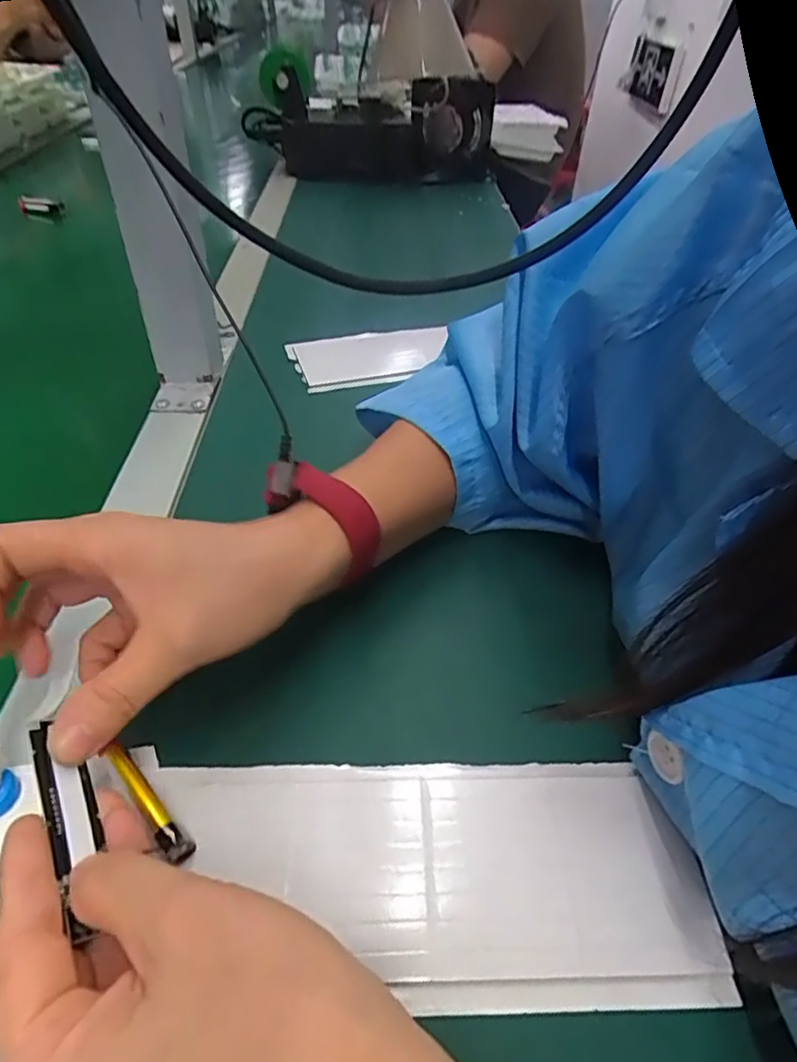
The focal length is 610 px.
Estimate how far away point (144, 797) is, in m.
0.21
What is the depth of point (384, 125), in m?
0.78
